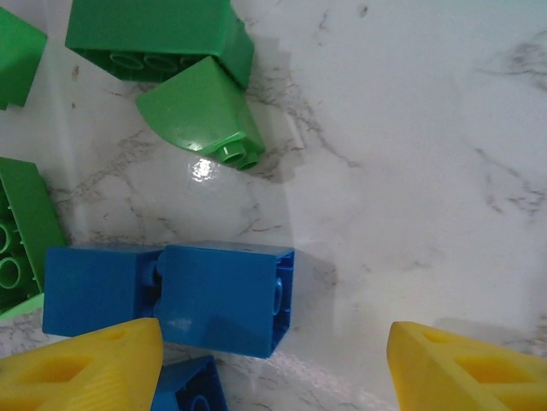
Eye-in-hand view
Is the green brick at (29, 224) positioned on the right or on the left of the long green lego at (143, 40), as seen in the image?
(a) right
(b) left
Answer: b
In this photo, is the blue lego at (217, 295) on the left or the right side of the gripper?
(a) right
(b) left
Answer: b
is the blue lego at (217, 295) down or up from the green brick at (29, 224) in the frame
(a) down
(b) up
Answer: a
Moving 90 mm along the pointing direction, do the gripper's fingertips overshoot the green brick at (29, 224)?
(a) No
(b) Yes
Answer: b
Approaching the long green lego at (143, 40): gripper down or up in the image?
(a) up
(b) down
Answer: a
